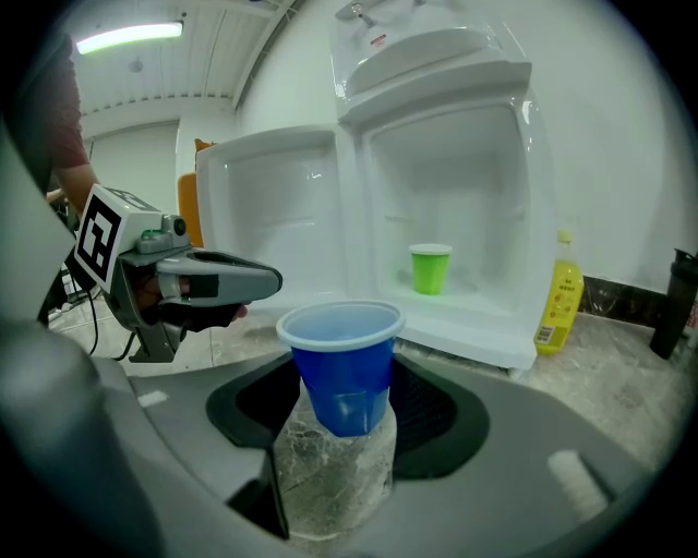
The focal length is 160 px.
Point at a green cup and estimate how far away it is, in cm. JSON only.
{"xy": [430, 269], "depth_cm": 25.6}
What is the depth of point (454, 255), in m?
0.338
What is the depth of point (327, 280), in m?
0.335
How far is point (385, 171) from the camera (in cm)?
28.8
